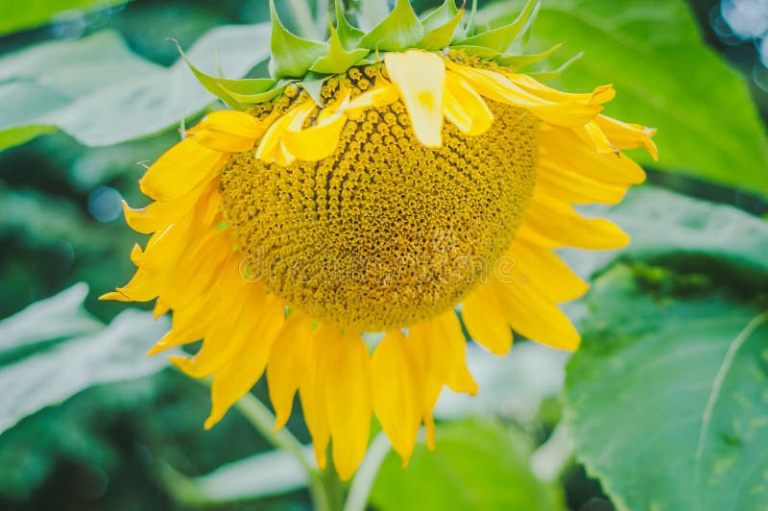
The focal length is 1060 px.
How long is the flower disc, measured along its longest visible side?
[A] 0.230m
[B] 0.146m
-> B
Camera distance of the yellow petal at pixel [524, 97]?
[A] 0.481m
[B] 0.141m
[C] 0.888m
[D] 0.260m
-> A
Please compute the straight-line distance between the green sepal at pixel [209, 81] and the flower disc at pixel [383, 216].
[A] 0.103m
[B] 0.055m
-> A
